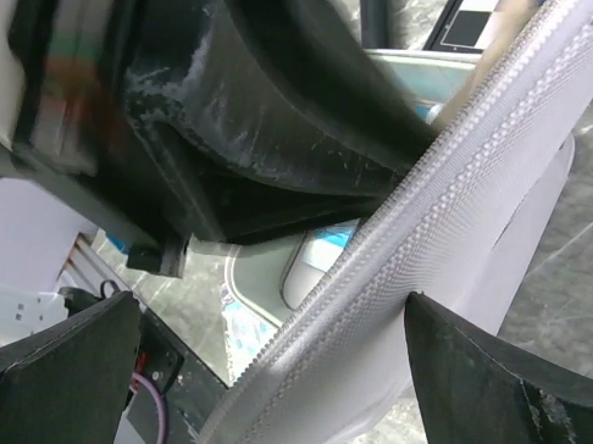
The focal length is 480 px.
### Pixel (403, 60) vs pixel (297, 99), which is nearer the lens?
Pixel (297, 99)

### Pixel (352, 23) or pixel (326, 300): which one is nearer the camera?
Pixel (326, 300)

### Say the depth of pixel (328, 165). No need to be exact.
About 112 mm

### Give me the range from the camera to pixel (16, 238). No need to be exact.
About 775 mm

